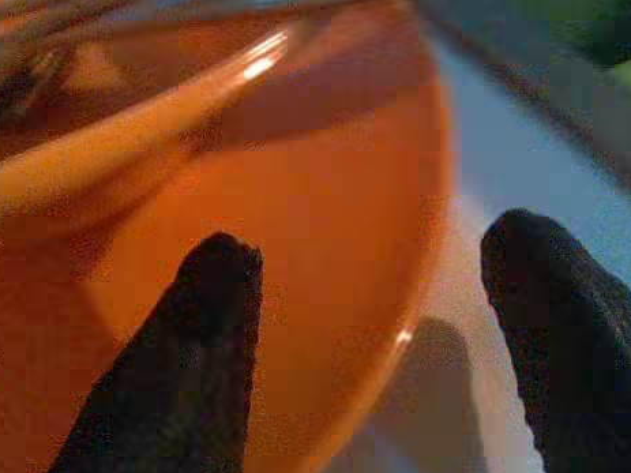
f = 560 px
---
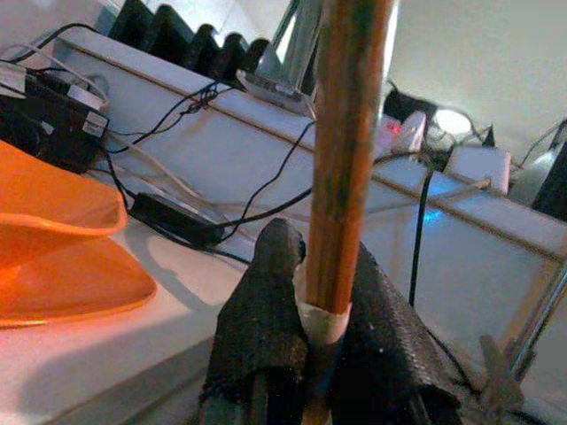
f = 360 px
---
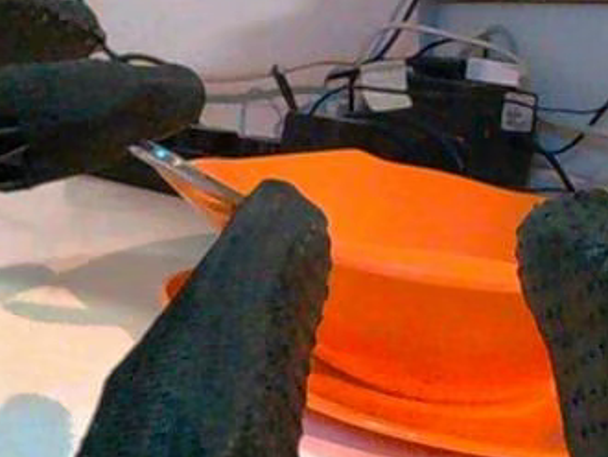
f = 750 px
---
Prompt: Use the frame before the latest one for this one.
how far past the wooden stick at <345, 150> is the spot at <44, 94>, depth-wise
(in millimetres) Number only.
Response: 487

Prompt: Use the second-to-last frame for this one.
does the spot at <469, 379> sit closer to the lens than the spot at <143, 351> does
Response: No

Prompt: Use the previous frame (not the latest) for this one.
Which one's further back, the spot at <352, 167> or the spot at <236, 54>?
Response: spot at <236, 54>

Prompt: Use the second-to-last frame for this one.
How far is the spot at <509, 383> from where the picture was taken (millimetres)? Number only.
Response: 360

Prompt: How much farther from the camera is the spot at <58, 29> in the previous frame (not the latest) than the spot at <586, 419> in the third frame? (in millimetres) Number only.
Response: 581

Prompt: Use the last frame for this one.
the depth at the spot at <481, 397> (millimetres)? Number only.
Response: 229

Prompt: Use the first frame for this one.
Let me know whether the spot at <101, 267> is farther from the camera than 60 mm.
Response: Yes

